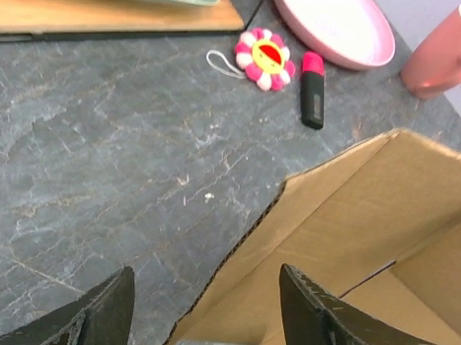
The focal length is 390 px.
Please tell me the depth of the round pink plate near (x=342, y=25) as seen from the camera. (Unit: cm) Approx. 53.2 cm.
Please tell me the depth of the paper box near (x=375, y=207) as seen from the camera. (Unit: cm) Approx. 15.0 cm.
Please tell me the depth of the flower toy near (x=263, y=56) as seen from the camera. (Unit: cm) Approx. 40.1 cm.
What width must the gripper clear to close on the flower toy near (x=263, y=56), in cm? Approx. 7.0 cm.
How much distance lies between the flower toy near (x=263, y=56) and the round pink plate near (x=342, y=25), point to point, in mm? Approx. 209 mm.
